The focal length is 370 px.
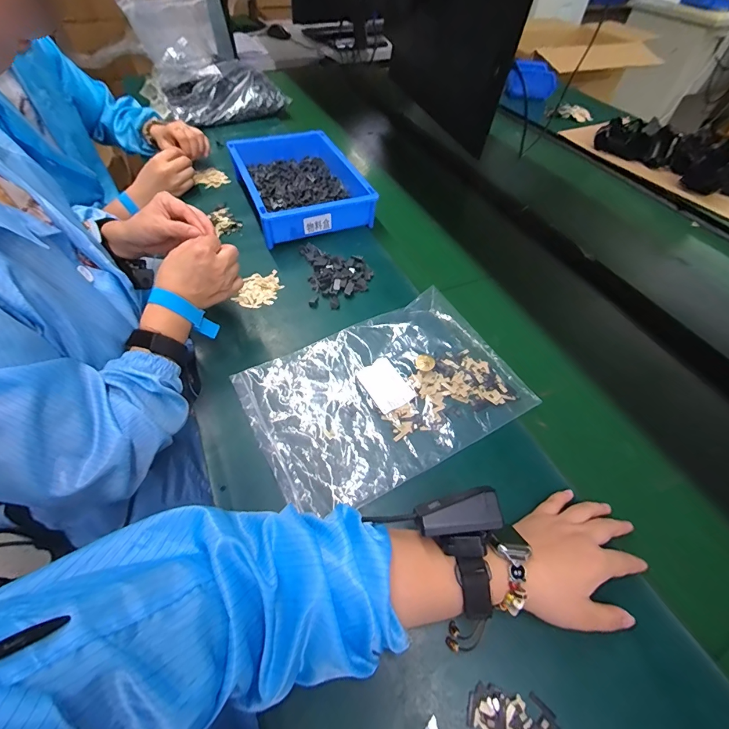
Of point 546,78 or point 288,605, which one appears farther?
point 546,78

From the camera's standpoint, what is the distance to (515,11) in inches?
26.09

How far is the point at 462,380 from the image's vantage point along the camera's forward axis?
0.48m

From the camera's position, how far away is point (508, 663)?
1.032 feet

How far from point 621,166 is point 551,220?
0.28 m

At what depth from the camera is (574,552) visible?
0.32 metres

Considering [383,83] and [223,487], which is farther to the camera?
[383,83]

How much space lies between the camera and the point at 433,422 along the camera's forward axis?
44.7cm

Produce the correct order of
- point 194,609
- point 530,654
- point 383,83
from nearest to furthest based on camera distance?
point 194,609, point 530,654, point 383,83

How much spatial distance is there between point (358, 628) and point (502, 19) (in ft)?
3.15

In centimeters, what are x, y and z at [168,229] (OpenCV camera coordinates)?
(-25.7, -17.6, 48.3)

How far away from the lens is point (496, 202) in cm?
85.0

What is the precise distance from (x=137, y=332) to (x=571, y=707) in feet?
1.77

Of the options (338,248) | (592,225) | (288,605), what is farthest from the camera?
(592,225)

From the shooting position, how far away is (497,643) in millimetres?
323

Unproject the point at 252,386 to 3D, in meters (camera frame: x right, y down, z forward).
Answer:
(-0.144, 0.028, 0.474)

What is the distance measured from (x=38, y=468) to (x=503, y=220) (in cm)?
90.9

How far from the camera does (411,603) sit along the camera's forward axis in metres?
0.29

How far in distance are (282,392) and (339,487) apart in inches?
5.71

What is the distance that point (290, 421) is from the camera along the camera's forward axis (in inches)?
17.64

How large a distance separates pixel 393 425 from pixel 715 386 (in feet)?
1.55

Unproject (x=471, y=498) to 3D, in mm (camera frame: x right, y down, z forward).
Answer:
(89, 112, 308)

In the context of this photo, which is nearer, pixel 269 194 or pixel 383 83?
pixel 269 194
